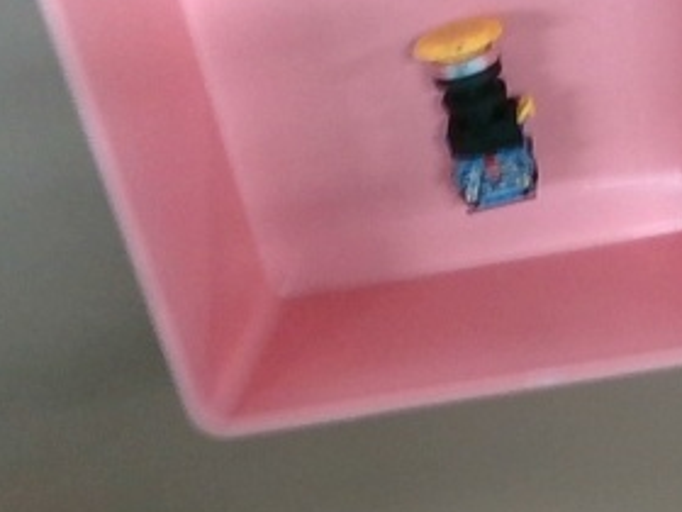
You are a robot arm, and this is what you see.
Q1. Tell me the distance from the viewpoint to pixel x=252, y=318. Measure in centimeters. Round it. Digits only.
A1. 46

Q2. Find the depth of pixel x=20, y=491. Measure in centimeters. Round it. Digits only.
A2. 55

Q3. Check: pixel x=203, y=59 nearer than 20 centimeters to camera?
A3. No.

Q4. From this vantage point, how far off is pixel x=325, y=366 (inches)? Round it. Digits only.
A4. 16

